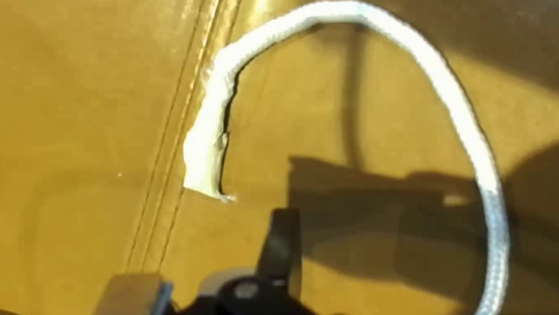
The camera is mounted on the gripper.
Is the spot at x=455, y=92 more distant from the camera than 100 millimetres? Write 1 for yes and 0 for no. 1
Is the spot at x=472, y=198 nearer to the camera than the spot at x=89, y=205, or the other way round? The spot at x=472, y=198
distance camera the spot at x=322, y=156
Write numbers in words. One hundred ninety-four millimetres
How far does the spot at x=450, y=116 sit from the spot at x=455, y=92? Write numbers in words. Seven millimetres
